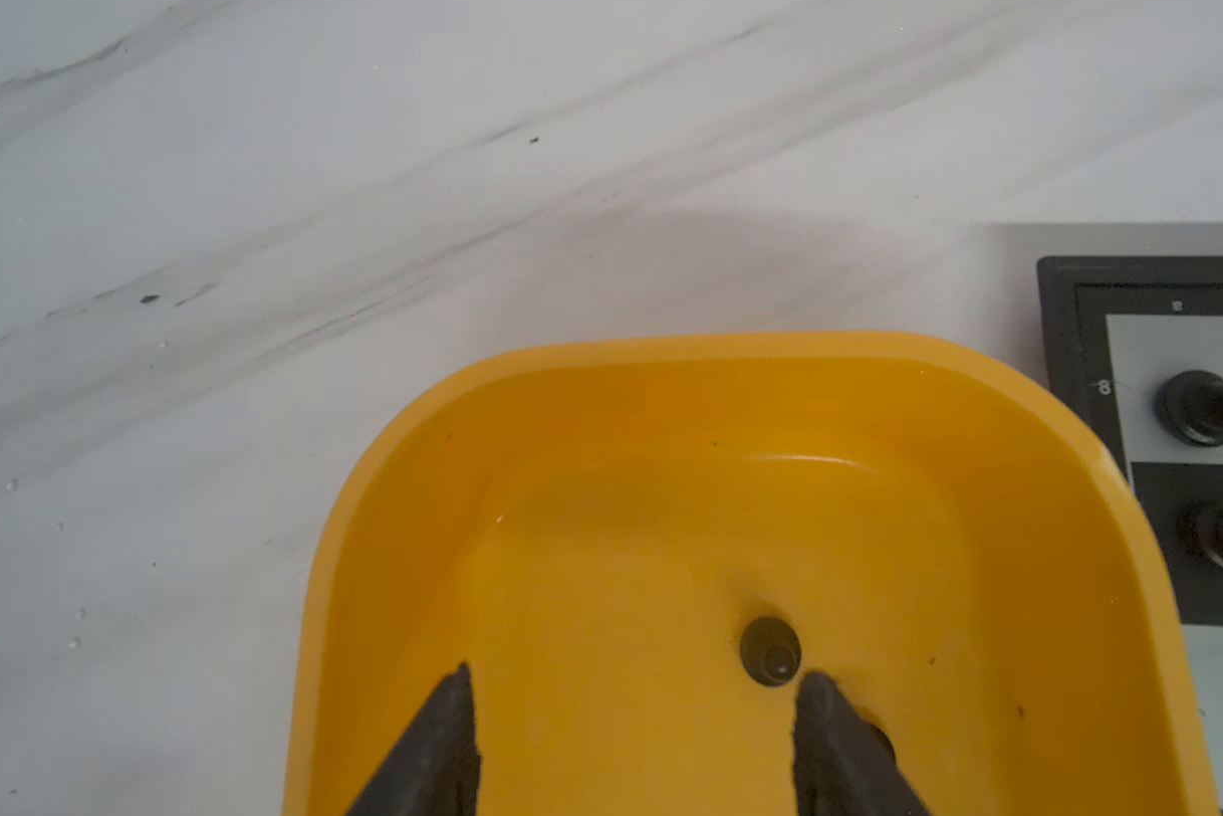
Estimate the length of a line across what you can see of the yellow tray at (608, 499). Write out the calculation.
True size ≈ 16.1 cm
Edge pixels: (302, 638), (1182, 641)
Apparent size = √((1182 - 302)² + (641 - 638)²) = 880 px
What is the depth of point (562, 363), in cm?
14.2
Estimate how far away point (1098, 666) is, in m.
0.13
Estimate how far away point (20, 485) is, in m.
0.22
